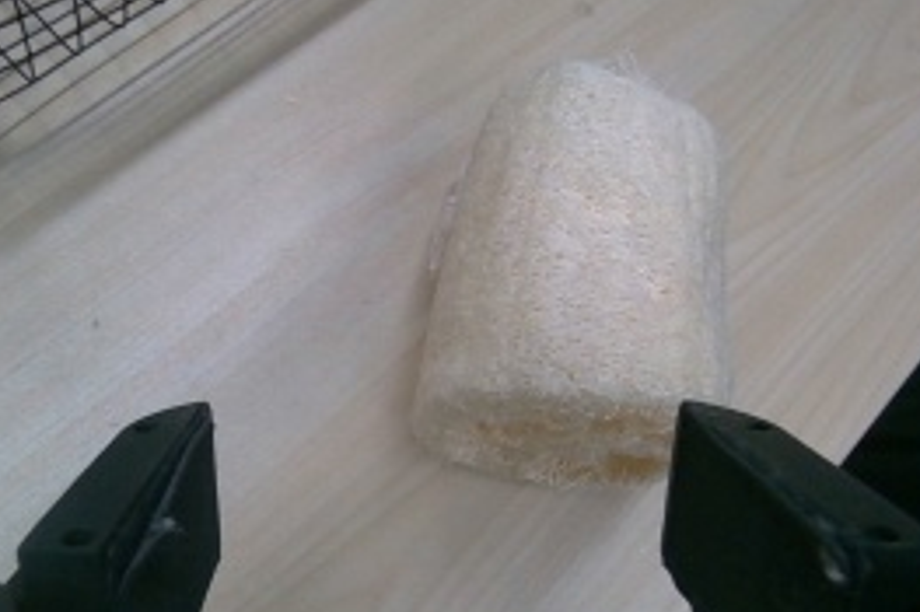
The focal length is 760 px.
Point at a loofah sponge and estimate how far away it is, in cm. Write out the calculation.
Pixel: (578, 306)
Opposite edges: (440, 254), (720, 296)
Apparent size = √((720 − 440)² + (296 − 254)²) = 283 px
Physical size ≈ 5.7 cm
Distance from the camera = focal length × physical size / apparent size = 760 × 5.7 / 283 = 15.3 cm
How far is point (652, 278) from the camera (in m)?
0.142
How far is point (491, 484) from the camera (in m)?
0.193
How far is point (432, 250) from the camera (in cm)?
20.2
